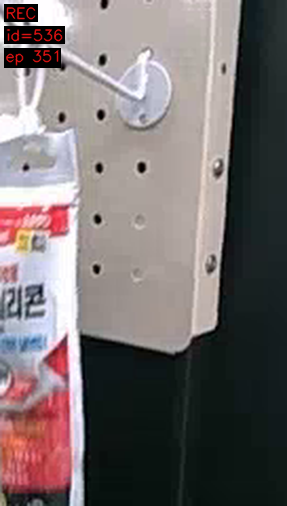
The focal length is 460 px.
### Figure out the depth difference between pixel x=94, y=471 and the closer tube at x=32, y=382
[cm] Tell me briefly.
13.1 centimetres.

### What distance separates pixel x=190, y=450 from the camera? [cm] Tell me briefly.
Approximately 25.5 centimetres.

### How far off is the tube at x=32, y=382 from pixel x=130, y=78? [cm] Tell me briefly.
Roughly 16.3 centimetres.

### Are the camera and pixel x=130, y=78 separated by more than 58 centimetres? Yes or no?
No

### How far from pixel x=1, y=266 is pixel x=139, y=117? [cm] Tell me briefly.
11.5 centimetres

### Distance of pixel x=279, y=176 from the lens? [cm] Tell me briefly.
The camera is 24.7 centimetres from pixel x=279, y=176.

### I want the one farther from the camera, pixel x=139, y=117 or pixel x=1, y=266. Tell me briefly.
Pixel x=139, y=117 is further.

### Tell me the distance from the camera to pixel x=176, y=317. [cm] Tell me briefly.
Close to 24.4 centimetres.

